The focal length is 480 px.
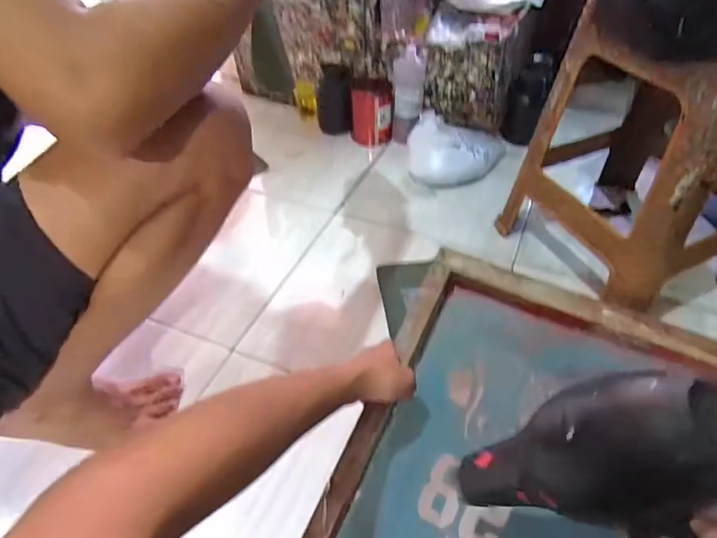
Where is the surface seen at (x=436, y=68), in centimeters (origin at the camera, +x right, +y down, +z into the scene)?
(20.0, -50.7, 120.4)

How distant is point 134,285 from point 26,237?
99 mm

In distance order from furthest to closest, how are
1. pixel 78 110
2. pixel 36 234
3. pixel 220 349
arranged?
pixel 220 349 → pixel 36 234 → pixel 78 110

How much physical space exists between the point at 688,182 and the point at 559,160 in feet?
1.809

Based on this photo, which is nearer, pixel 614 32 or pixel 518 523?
pixel 518 523

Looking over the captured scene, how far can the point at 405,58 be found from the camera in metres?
1.155

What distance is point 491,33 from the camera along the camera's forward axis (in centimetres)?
113.0

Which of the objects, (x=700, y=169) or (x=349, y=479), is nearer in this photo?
(x=349, y=479)

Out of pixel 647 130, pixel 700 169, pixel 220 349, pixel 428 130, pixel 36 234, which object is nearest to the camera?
pixel 36 234

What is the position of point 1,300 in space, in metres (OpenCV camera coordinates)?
(-0.330, 0.029, 0.465)

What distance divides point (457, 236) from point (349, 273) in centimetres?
25.7

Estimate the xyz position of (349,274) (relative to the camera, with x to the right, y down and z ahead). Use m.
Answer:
(-0.015, 0.010, 0.938)

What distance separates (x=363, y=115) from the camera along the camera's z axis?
1.246 m

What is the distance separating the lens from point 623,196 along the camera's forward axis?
106.2 centimetres

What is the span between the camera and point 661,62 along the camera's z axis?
0.592 metres

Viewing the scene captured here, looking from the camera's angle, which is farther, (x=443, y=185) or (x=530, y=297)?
(x=443, y=185)

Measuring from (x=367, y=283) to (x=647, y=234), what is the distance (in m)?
0.473

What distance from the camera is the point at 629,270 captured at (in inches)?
28.84

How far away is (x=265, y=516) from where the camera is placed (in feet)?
2.054

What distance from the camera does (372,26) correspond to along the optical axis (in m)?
1.195

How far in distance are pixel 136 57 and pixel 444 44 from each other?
0.932 meters

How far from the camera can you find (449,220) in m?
1.060

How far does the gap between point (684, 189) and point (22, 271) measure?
796 millimetres
